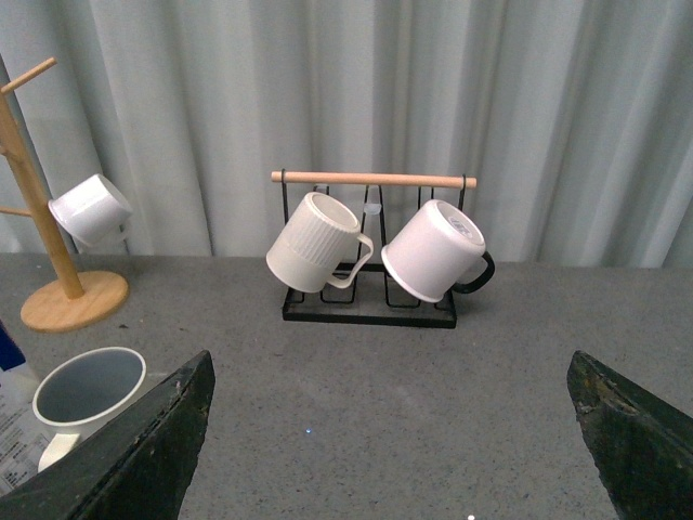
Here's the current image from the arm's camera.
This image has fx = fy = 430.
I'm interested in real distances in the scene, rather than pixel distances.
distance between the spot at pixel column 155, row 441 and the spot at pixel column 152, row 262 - 0.69 m
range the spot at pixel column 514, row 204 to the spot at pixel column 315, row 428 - 0.45 m
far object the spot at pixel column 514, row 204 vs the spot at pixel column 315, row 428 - the spot at pixel column 514, row 204
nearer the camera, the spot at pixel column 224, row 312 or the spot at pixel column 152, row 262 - the spot at pixel column 224, row 312
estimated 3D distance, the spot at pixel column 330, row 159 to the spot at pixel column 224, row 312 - 0.27 m
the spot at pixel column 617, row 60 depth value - 0.56 m
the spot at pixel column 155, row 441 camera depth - 0.07 m
